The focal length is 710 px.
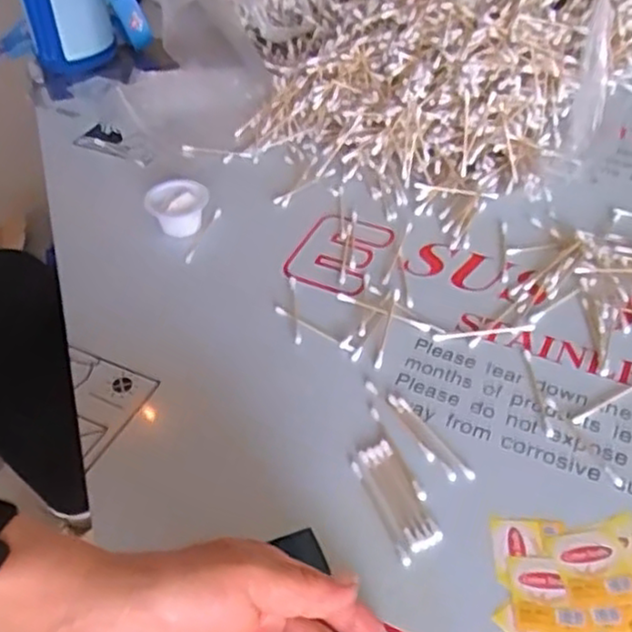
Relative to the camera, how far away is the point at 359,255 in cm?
59.4

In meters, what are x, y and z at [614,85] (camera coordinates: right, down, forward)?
(0.253, -0.196, 0.620)

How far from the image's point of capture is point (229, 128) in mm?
726

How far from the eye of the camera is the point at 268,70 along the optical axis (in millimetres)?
754

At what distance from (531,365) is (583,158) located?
0.221 metres

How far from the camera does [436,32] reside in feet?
2.028

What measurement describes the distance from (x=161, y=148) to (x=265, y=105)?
11.8 cm

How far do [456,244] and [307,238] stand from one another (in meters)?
0.124

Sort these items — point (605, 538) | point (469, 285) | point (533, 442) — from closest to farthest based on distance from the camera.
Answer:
point (605, 538) → point (533, 442) → point (469, 285)

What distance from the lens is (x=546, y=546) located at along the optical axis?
0.406 m

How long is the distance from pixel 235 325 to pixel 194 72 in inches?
14.94

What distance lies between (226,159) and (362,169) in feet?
0.436

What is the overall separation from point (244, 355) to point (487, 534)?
8.19 inches

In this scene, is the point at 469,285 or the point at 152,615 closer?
the point at 152,615

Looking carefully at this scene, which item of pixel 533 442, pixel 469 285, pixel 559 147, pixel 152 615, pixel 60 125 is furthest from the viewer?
pixel 60 125

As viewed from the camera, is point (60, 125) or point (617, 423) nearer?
point (617, 423)

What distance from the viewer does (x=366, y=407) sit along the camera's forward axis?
1.564 feet

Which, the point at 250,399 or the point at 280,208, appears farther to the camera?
the point at 280,208

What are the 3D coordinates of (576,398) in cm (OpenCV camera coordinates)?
(17.4, 5.6, 48.0)

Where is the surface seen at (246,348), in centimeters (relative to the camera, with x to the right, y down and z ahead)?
(-5.1, 2.4, 51.8)

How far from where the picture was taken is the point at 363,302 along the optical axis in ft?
1.780

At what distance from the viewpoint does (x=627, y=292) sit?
0.549 metres

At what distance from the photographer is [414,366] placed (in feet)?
1.659
